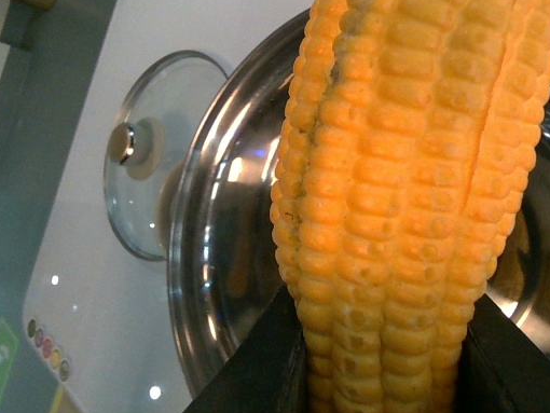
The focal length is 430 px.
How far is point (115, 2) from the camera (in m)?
0.63
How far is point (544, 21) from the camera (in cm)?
7.0
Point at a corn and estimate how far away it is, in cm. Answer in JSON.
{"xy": [424, 149], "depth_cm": 6.7}
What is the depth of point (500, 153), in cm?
7.0
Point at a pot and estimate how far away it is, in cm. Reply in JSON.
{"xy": [208, 223], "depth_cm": 26.5}
